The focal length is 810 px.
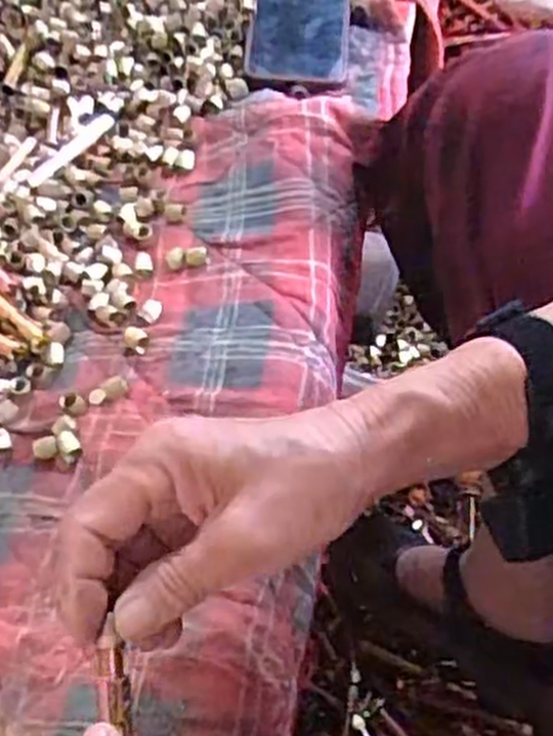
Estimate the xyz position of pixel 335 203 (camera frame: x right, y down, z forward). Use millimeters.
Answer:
(38, -105, 530)

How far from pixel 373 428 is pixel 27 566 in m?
0.207

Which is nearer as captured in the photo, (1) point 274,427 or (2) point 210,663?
(1) point 274,427

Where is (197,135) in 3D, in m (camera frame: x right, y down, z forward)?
(-0.055, -0.161, 0.581)

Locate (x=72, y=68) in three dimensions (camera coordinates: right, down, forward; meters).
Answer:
(-0.153, -0.225, 0.630)

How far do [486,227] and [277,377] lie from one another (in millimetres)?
157

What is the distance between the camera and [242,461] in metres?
0.292

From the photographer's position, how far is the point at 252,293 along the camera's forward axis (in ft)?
1.602

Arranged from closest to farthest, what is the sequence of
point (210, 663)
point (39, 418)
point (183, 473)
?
point (183, 473) → point (210, 663) → point (39, 418)

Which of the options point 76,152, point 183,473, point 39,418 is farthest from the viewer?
point 76,152

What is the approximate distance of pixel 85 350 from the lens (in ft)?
1.601

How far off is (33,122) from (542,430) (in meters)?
0.446

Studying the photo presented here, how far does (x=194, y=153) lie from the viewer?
569 mm

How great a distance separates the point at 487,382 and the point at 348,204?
0.832ft

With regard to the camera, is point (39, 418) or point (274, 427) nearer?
point (274, 427)

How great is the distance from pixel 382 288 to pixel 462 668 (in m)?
0.327

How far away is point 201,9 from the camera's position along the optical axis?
2.080 ft

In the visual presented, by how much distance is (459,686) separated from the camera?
0.665m

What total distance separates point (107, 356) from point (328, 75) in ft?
0.892

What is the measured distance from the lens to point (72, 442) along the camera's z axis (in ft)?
1.457

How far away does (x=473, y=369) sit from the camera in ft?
1.055

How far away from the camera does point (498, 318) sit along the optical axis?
0.344 m

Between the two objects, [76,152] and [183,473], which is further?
[76,152]
